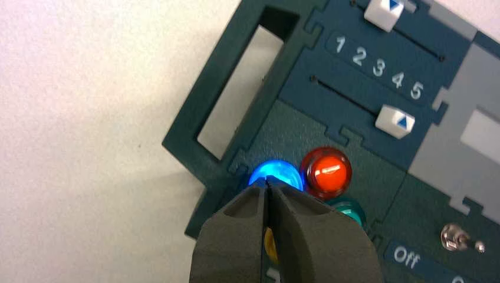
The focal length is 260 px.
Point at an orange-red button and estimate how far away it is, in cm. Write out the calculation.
Pixel: (325, 171)
Edge pixels: (320, 146), (334, 198)
Apparent size = sqrt((334 - 320)^2 + (198 - 146)^2) = 54 px
Actual size ≈ 3.2 cm
Depth = focal length * actual size / apparent size = 260 * 3.2 / 54 = 15.4 cm
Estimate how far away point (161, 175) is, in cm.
23.3
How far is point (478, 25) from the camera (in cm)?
26.7
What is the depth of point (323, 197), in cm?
15.6
